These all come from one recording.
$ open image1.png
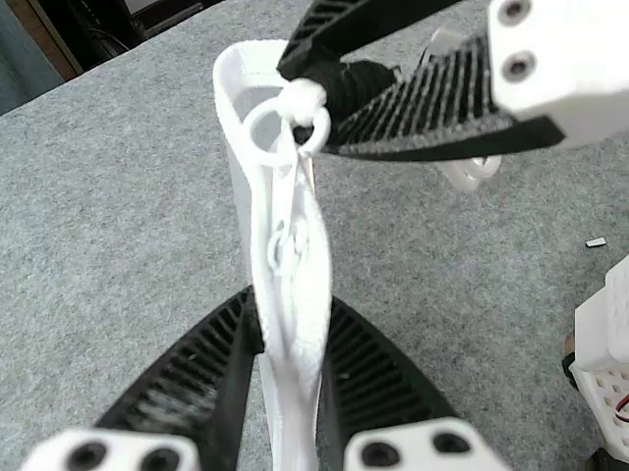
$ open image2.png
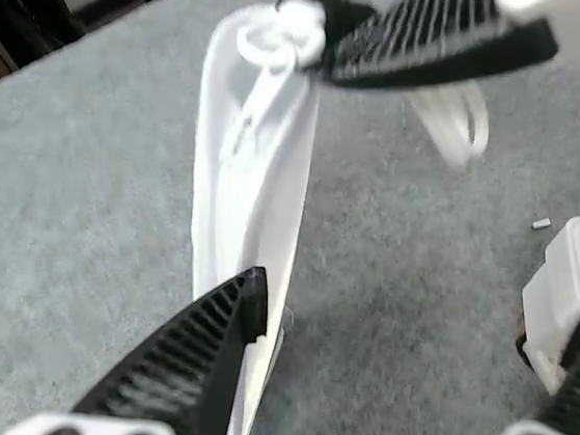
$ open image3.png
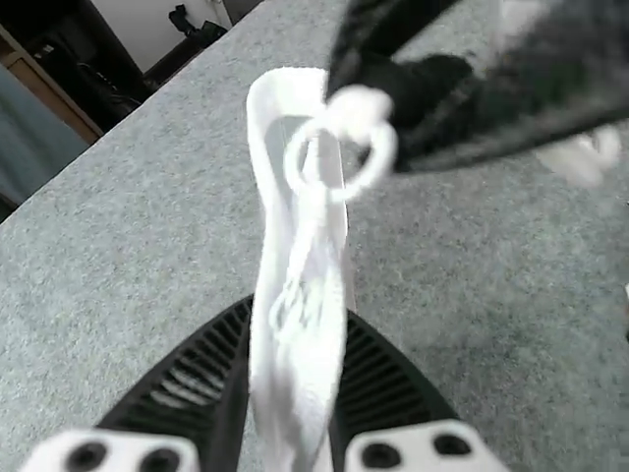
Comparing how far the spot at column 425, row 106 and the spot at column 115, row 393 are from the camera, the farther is the spot at column 115, row 393.
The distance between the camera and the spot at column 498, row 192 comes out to 336 millimetres.
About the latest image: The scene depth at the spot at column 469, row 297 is 303 millimetres.
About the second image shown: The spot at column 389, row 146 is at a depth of 400 millimetres.
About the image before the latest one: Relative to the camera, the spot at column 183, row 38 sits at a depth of 494 millimetres.
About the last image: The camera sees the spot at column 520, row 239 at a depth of 313 millimetres.
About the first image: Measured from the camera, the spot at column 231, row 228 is 367 millimetres away.
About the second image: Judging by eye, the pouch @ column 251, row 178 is 157 millimetres from the camera.
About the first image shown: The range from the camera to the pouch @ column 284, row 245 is 119 millimetres.
